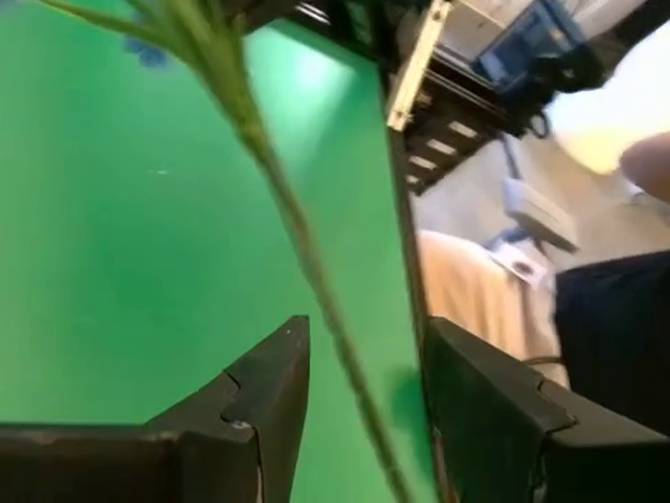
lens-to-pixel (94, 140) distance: 0.322 m.
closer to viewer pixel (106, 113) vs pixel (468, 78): Pixel (106, 113).
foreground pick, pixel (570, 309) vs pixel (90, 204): Pixel (90, 204).
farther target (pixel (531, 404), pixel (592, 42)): Pixel (592, 42).
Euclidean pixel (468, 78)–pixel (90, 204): 0.575 m.
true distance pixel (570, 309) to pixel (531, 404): 0.846 m.
